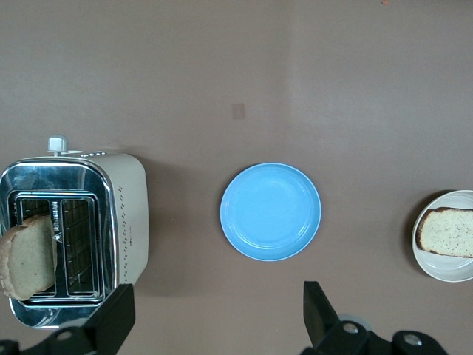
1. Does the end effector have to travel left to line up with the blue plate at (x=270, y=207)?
No.
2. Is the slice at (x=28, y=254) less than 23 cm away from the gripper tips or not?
No.
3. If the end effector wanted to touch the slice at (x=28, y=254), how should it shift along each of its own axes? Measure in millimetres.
Left 266 mm / down 53 mm / forward 204 mm.
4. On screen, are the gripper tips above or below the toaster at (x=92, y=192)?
Below.
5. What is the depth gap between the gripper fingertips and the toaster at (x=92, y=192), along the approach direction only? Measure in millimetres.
219 mm.
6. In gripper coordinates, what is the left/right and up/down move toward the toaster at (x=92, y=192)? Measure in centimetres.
Left 18.5 cm / up 2.7 cm.
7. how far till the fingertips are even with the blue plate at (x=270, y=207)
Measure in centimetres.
41.1 cm.
